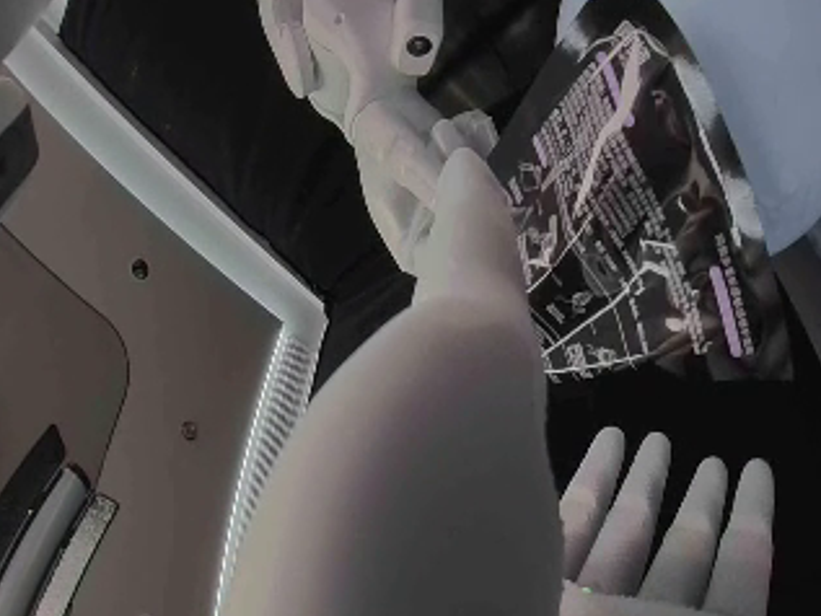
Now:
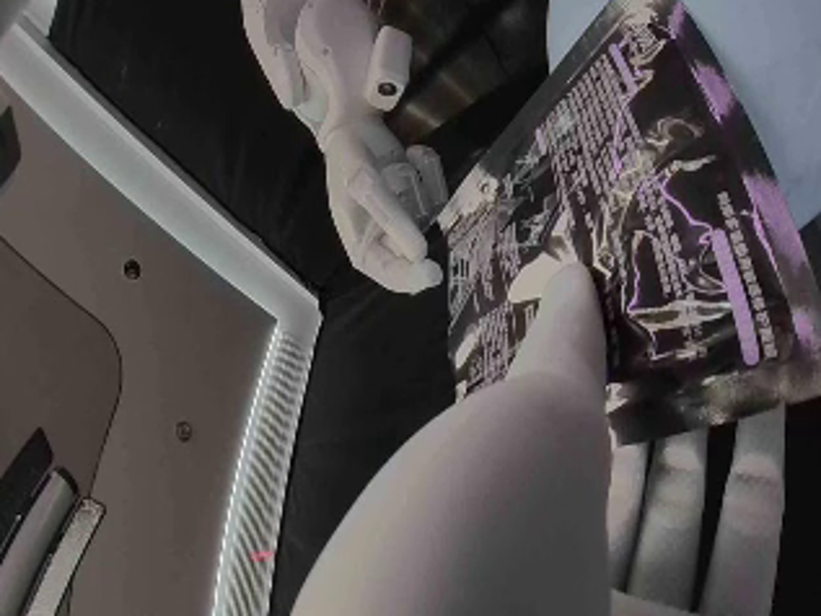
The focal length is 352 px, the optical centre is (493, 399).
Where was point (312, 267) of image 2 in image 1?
[318, 272]
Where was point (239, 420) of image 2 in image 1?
[244, 421]
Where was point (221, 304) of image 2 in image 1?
[228, 305]
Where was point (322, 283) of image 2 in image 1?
[328, 287]
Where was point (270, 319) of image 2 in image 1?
[276, 322]
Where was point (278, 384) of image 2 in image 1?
[283, 386]
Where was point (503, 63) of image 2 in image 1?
[511, 74]
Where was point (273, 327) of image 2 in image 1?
[278, 330]
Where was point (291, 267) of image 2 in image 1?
[298, 271]
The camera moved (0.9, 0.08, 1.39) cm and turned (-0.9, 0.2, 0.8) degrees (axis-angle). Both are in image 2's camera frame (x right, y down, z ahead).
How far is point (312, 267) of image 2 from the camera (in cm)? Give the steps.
In image 1: (318, 272)
Lens distortion: too large to triangulate
Estimated depth ≈ 139.4 cm
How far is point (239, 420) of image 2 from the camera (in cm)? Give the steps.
In image 1: (244, 421)
Lens distortion: too large to triangulate
Estimated depth ≈ 112.6 cm
